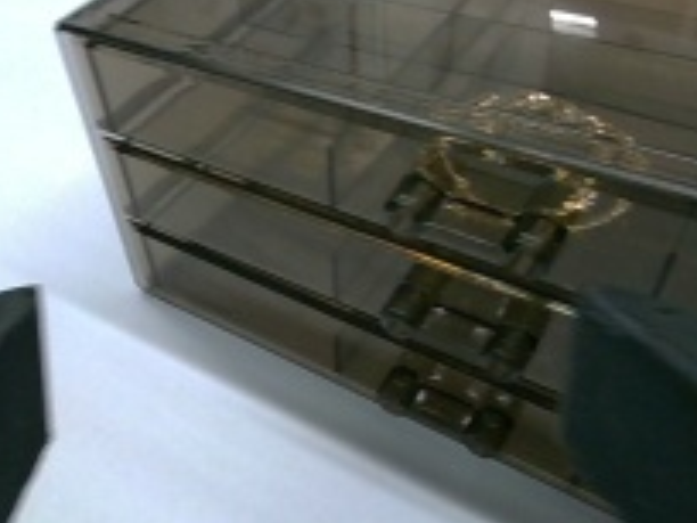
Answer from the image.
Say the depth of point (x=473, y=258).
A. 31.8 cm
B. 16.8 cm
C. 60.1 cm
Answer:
B
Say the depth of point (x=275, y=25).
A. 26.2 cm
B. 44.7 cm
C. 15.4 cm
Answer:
A
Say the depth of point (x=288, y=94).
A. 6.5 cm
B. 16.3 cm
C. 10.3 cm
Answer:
B
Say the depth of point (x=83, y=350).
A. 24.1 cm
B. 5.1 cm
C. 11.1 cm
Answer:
A
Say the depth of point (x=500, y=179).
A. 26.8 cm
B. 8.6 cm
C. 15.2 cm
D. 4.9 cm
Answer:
C
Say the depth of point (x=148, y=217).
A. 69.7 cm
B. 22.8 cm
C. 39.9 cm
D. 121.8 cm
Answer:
B
